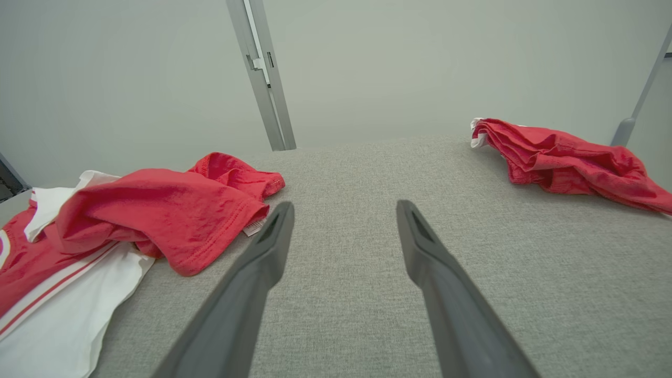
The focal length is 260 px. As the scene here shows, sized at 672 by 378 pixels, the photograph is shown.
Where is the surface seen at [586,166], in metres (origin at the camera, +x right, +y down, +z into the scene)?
(0.234, -0.019, 0.234)

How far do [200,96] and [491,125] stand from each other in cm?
69.7

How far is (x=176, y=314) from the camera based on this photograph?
0.203 metres

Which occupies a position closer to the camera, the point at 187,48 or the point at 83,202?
the point at 83,202

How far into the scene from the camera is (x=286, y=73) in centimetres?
65.7

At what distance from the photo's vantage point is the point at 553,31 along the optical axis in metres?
0.581

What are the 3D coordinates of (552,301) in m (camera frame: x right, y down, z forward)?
(0.150, 0.079, 0.174)

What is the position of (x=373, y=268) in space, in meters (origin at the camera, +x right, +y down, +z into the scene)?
(0.031, 0.067, 0.215)

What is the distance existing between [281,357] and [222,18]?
70.0 centimetres

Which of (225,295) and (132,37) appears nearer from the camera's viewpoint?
(225,295)

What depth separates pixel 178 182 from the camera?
0.772 feet

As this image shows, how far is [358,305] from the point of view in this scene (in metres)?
0.191

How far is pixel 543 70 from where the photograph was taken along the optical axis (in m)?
0.628

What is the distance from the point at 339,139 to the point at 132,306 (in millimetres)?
612

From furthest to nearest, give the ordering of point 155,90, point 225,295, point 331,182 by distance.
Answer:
point 155,90
point 331,182
point 225,295

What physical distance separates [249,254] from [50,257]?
0.293 m

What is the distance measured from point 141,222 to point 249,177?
12.3 cm

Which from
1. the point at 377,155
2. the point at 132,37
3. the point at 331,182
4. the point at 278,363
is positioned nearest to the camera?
the point at 278,363

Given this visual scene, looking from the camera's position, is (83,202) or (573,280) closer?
(573,280)

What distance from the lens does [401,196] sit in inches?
11.43

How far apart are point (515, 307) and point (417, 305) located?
66 millimetres

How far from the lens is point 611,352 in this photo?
144mm

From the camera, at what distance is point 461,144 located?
39.2cm
